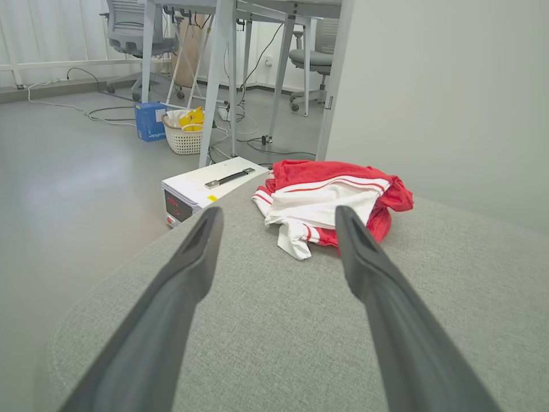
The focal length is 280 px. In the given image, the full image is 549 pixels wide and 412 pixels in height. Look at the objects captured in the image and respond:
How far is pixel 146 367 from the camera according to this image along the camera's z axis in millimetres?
57

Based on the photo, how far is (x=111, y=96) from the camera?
8.363 feet

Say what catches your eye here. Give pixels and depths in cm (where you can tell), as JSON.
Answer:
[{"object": "white basket", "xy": [184, 133], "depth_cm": 144.5}, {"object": "garment", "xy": [329, 203]}]

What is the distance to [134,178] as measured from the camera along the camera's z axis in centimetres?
131.1

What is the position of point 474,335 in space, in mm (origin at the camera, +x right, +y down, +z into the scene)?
(180, 116, 252)

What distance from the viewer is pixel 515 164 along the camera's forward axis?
588mm

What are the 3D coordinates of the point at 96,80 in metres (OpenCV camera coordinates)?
(-1.736, -1.221, 2.597)

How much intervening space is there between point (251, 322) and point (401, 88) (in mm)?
628

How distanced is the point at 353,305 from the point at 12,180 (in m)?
1.625

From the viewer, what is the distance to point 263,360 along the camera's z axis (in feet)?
0.755

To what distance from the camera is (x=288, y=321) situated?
0.258 meters

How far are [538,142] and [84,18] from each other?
10.695ft

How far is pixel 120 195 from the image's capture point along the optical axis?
1.178 metres

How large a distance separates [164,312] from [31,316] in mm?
884

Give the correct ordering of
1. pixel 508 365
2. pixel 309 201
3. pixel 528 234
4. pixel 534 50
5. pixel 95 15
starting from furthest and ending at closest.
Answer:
pixel 95 15
pixel 534 50
pixel 528 234
pixel 309 201
pixel 508 365

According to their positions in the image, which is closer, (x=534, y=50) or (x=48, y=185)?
(x=534, y=50)

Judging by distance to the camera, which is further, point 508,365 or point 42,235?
point 42,235

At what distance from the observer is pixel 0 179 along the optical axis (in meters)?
1.221
